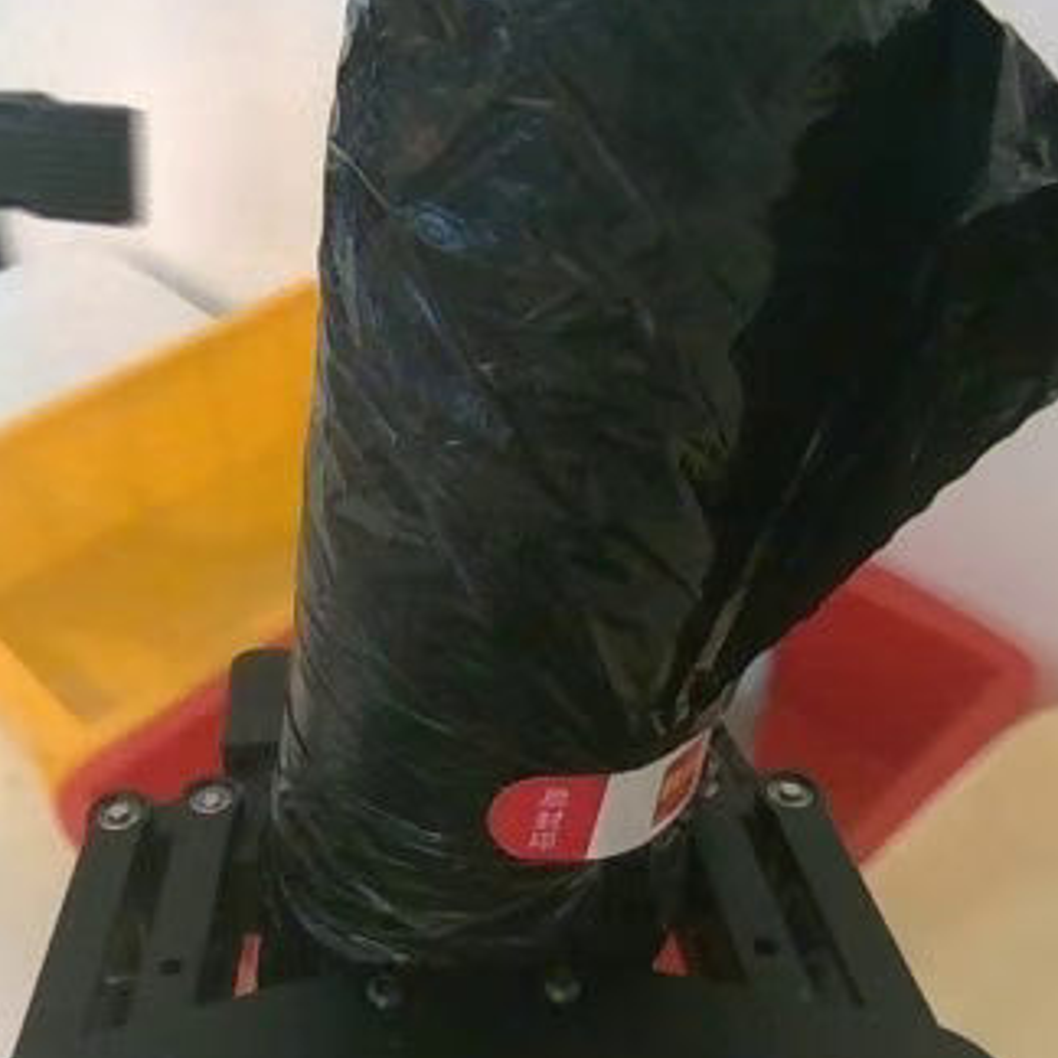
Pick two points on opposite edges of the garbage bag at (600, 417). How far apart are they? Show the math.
Physical size: about 4.9 cm
Edges: (314, 394), (984, 449)
Apparent size = sqrt((984 - 314)^2 + (449 - 394)^2) = 672 px
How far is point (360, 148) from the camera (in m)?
0.09
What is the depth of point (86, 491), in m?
0.54
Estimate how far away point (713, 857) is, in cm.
14.0
